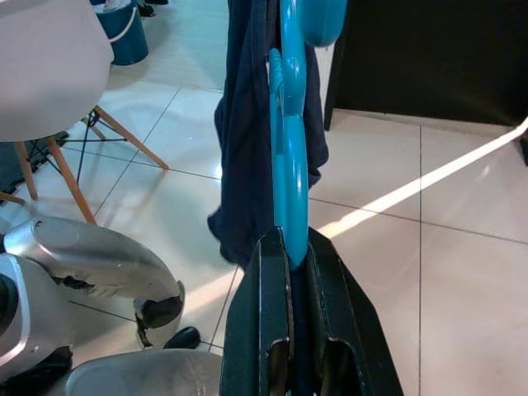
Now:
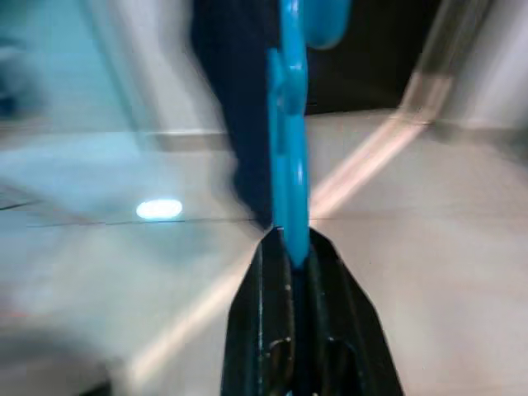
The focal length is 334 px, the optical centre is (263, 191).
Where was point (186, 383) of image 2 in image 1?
hidden
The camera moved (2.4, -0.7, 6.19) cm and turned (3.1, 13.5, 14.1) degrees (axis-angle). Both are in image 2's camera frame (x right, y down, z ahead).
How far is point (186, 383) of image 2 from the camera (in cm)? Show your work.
In image 1: hidden, so can't triangulate
Depth ≈ 80.6 cm
